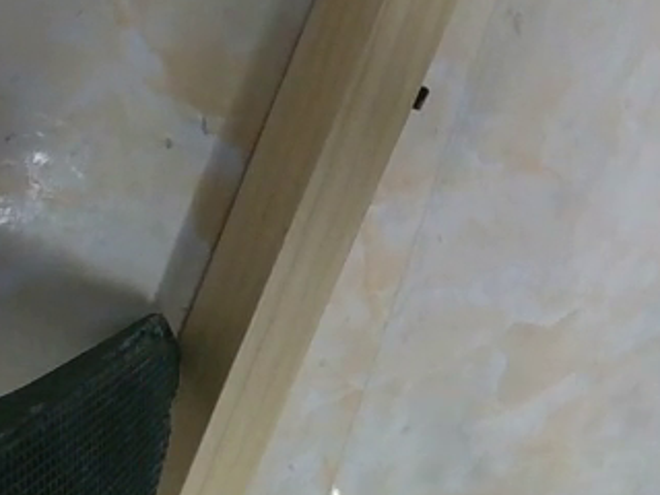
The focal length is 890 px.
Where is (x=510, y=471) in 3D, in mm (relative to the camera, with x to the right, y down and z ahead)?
(53, 65, 257)

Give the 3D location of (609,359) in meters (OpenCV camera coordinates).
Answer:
(0.086, 0.034, 0.265)

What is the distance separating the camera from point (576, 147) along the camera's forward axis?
0.205 m

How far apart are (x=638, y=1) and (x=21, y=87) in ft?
0.450

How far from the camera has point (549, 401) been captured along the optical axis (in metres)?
0.252

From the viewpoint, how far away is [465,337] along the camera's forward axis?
0.698ft

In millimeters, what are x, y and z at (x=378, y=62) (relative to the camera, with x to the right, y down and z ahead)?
(8, -31, 150)

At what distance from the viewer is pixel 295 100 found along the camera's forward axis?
0.488 feet

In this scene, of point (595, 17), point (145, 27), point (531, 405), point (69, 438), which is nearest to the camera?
point (69, 438)

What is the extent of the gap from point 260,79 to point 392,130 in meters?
0.028

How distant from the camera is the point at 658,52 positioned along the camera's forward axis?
0.686 feet

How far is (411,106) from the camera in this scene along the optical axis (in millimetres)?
162

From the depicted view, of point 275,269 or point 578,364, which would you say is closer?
point 275,269

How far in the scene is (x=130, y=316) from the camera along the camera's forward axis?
15.1 cm

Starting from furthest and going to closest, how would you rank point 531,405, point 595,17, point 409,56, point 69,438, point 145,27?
point 531,405 → point 595,17 → point 409,56 → point 145,27 → point 69,438

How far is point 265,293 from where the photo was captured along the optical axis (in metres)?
0.156

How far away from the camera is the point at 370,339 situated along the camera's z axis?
0.191 meters

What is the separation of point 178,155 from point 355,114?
0.100ft

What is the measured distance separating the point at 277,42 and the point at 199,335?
0.052 metres

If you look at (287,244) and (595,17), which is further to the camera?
(595,17)

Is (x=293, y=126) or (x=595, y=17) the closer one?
(x=293, y=126)

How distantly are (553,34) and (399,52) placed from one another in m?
0.048
